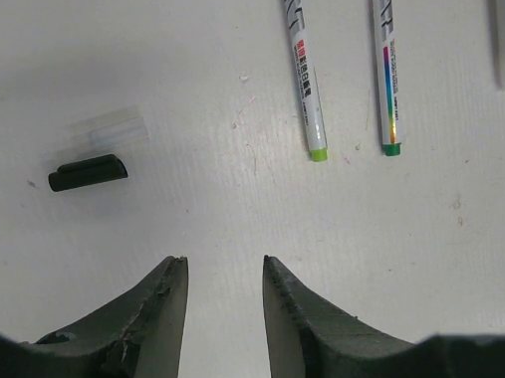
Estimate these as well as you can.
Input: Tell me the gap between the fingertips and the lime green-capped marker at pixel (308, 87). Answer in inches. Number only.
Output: 5.0
